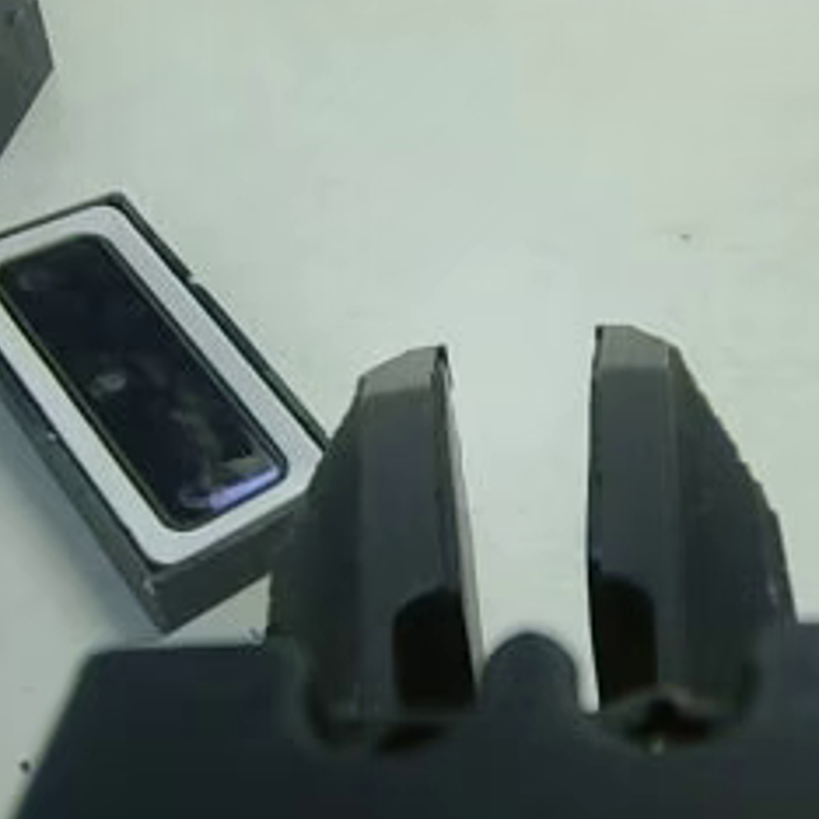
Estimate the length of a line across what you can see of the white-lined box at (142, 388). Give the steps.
Physical size ≈ 5.0 cm
Edge pixels: (47, 453), (236, 326)
Apparent size = sqrt((236 - 47)^2 + (453 - 326)^2) = 228 px
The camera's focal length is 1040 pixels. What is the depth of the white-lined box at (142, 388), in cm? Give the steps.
Distance from the camera = focal length * physical size / apparent size = 1040 * 5.0 / 228 = 22.8 cm
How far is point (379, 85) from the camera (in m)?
0.35
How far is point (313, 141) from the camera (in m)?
0.33
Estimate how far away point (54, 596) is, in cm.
22.5
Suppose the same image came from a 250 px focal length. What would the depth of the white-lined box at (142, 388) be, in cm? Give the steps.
Distance from the camera = focal length * physical size / apparent size = 250 * 5.0 / 228 = 5.5 cm
